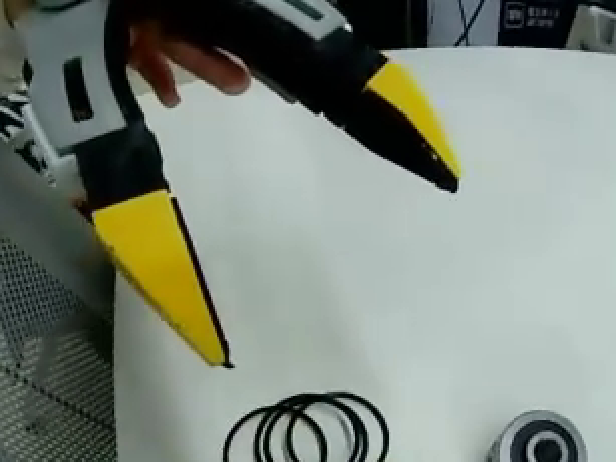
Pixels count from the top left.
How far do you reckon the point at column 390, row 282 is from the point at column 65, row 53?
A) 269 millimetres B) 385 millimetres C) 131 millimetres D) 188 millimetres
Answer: D
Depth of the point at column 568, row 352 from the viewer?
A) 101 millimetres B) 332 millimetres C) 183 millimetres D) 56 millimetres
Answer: C
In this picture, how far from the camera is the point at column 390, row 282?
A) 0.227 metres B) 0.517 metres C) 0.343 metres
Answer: A
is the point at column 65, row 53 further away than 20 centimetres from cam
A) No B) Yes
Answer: A
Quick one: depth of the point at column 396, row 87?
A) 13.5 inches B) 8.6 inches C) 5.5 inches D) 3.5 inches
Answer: C
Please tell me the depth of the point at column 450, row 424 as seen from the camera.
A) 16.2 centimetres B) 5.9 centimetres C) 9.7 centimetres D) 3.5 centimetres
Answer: A
